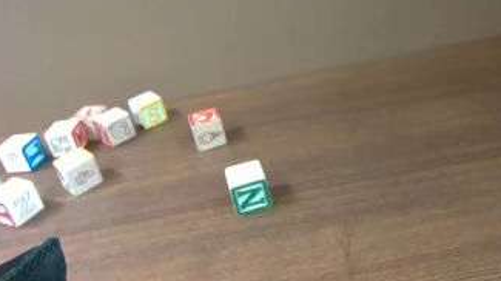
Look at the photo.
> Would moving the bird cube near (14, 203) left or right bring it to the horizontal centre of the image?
right
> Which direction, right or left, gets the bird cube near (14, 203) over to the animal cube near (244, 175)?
right
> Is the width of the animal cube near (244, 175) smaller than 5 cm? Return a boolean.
true
